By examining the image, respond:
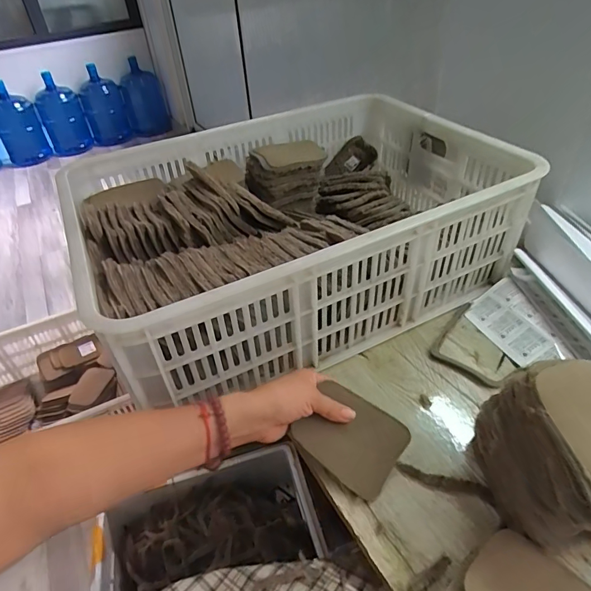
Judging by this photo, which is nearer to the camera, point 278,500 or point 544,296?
point 544,296

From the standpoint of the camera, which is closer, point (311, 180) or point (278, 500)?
point (311, 180)

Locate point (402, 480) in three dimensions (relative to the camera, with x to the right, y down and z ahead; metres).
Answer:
(0.115, 0.199, 0.462)

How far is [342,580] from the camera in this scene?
42.0cm

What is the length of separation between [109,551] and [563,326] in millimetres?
869

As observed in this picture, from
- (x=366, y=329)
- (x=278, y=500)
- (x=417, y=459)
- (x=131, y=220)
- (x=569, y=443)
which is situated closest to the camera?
(x=569, y=443)

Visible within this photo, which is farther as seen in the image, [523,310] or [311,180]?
[311,180]

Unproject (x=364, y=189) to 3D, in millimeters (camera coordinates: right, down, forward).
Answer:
(129, -199, 784)

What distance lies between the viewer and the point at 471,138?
2.212ft

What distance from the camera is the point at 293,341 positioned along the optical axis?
0.514m

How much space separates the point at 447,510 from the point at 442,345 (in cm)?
22.5

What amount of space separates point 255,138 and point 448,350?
50.9cm

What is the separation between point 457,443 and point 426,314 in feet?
0.663

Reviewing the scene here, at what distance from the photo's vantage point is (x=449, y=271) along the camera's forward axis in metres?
0.596

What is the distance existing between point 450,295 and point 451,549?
1.135 feet

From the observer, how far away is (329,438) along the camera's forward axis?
1.516 ft

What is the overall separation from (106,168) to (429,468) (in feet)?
2.148

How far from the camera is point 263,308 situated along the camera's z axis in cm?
48.5

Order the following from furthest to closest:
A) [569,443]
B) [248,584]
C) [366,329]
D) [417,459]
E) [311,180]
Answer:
[311,180], [366,329], [417,459], [248,584], [569,443]

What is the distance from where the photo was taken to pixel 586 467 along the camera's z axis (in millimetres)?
319

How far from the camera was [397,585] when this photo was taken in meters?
0.390

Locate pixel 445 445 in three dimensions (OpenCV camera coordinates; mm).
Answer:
(171, 171, 488)

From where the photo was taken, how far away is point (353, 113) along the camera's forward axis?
0.856 m
